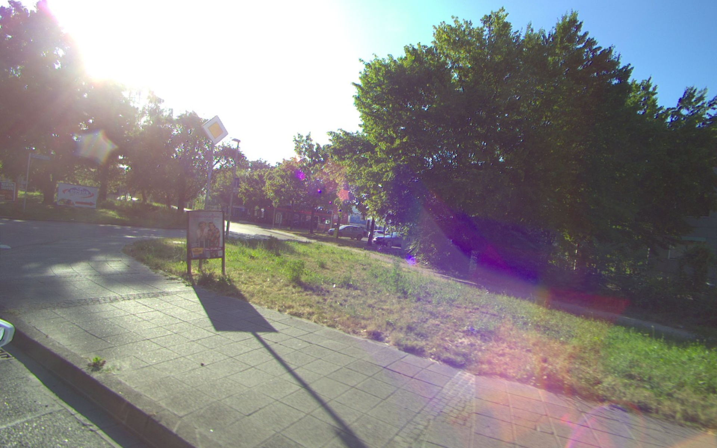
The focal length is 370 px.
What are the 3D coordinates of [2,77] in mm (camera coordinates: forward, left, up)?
(21380, 20782, 8739)

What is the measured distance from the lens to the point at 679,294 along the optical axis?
9874 millimetres

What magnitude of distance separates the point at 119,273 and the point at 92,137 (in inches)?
1037

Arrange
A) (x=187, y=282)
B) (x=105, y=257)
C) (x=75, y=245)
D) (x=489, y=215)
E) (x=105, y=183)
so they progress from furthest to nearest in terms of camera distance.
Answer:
(x=105, y=183), (x=489, y=215), (x=75, y=245), (x=105, y=257), (x=187, y=282)

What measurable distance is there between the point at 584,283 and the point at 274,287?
960cm

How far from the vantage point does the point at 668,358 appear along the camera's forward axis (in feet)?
16.2

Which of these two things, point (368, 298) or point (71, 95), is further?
point (71, 95)

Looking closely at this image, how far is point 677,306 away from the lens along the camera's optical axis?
373 inches

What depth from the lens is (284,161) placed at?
38.1 m

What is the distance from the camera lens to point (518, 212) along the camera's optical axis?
14.1 metres

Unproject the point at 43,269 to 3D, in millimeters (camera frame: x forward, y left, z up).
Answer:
(6836, 5866, -638)

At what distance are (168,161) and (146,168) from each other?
7.93 ft

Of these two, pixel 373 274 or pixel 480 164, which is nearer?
pixel 373 274

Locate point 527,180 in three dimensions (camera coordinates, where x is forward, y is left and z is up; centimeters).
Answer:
(1613, -733, 225)

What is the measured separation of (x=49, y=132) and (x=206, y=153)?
422 inches

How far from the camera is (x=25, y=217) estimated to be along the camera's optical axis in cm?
1825

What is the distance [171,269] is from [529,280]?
11161 millimetres

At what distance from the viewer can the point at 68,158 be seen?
2405cm

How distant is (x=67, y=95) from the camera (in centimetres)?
2302

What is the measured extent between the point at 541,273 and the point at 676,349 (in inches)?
290

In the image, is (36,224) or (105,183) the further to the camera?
(105,183)

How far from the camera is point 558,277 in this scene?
1200 centimetres

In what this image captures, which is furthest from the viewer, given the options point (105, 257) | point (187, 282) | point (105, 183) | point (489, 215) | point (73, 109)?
point (105, 183)
